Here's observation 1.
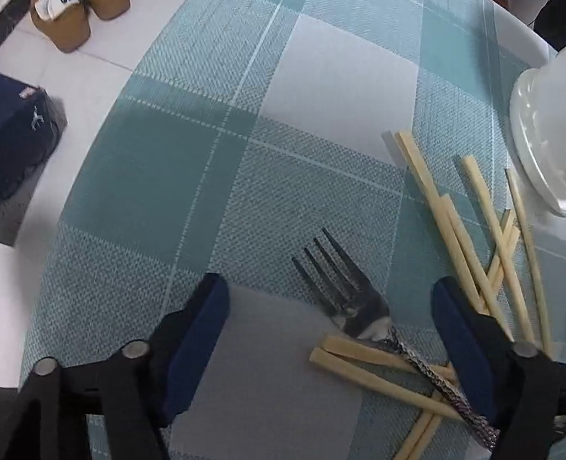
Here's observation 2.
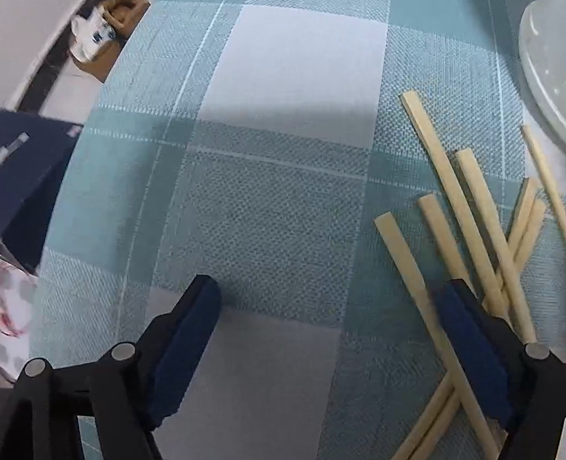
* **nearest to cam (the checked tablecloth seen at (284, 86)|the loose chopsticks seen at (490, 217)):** The loose chopsticks
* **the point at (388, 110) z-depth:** 13.2 cm
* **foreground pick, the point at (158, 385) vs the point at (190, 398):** The point at (158, 385)
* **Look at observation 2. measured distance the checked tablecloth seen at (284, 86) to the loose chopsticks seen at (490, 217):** 10.3 cm
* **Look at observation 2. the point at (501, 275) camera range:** 11.5 cm
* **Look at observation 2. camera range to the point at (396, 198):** 12.6 cm
